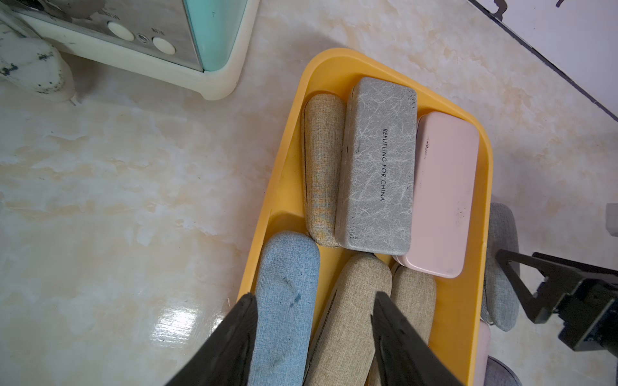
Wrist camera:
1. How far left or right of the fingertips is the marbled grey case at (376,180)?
Roughly 0.062 metres right.
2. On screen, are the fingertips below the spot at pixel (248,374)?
No.
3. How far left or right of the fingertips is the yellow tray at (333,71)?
Roughly 0.023 metres right.
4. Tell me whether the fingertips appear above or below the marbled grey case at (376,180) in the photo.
The fingertips appear below the marbled grey case at (376,180) in the photo.
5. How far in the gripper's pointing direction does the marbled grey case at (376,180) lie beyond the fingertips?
0.120 metres forward.
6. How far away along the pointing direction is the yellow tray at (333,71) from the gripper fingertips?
0.179 metres or so.
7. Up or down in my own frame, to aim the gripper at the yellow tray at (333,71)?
The gripper should go up.
